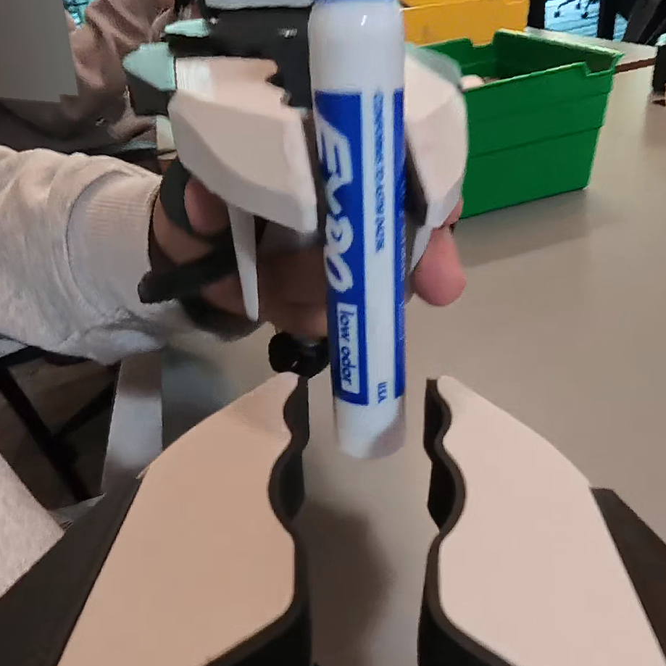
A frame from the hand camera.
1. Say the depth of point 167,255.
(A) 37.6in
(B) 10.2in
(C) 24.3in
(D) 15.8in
(B)
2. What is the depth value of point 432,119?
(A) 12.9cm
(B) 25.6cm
(A)
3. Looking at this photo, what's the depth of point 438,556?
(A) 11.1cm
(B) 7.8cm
(B)
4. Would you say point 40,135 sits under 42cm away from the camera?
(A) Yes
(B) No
(B)
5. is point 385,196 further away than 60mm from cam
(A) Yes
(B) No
(A)
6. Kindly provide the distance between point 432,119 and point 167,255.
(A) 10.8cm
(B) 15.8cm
(B)
